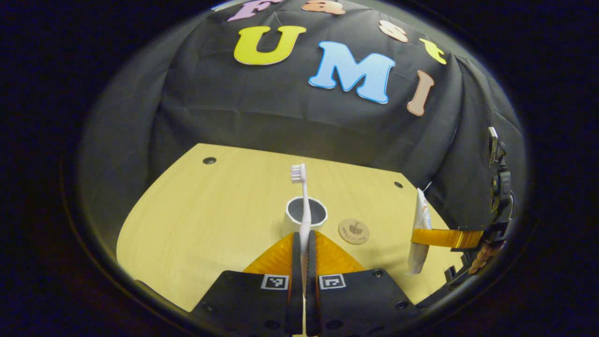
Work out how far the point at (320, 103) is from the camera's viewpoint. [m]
About 0.605 m.
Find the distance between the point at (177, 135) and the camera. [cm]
The camera is 61.8 cm from the point at (177, 135).
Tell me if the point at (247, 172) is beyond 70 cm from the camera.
No.
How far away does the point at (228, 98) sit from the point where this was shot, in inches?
It's 22.0 in away.
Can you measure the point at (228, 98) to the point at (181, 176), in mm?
Approximately 440 mm.
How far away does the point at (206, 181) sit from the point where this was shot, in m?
About 0.411 m.
